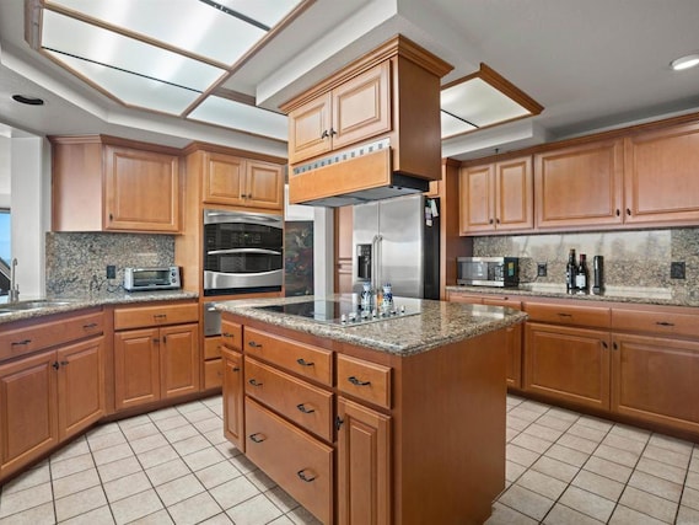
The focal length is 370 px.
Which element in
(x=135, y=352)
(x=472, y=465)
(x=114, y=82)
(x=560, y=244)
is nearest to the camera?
(x=472, y=465)

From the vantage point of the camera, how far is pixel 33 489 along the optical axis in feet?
6.48

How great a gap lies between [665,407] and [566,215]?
1.59 meters

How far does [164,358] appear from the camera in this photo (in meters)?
3.06

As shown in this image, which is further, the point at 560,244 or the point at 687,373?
the point at 560,244

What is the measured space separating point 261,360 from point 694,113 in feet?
11.1

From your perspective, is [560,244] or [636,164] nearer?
[636,164]

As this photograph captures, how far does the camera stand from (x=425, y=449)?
54.7 inches

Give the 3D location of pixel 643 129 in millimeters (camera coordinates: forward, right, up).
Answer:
(2901, 2245, 1015)

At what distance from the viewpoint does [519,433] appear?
2.66 m

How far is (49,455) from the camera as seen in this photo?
2.31m

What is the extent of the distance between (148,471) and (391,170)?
2.20m

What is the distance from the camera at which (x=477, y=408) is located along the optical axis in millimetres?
1671

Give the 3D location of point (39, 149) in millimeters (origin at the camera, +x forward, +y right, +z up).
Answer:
(2931, -2457, 896)

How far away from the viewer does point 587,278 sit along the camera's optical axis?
3.42 metres

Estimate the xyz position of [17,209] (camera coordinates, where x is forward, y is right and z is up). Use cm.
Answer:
(289, -260, 41)

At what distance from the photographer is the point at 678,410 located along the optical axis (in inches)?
99.5

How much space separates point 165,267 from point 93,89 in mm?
1627

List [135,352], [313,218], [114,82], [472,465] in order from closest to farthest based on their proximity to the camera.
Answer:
1. [472,465]
2. [114,82]
3. [135,352]
4. [313,218]

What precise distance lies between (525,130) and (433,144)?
1.66 meters

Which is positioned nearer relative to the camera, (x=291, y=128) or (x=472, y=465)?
(x=472, y=465)

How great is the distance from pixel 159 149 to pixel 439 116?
2.53 metres

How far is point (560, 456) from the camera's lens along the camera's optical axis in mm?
2343
